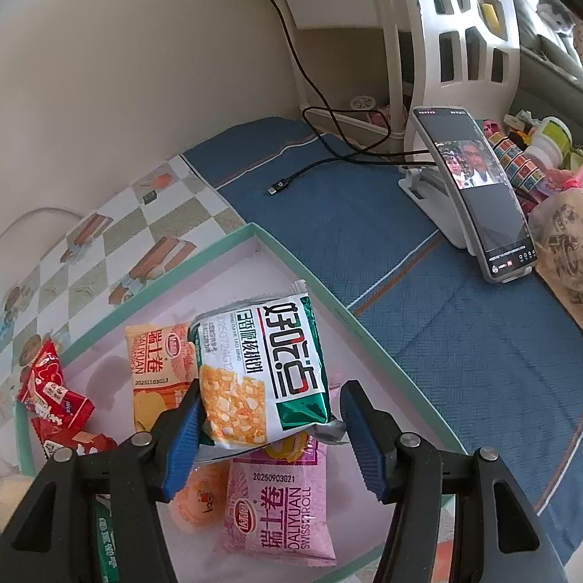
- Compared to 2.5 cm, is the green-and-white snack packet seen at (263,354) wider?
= Yes
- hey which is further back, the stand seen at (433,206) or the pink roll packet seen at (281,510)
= stand
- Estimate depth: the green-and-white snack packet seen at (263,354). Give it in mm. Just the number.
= 110
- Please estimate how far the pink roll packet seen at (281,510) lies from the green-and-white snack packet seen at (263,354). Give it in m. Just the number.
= 0.076
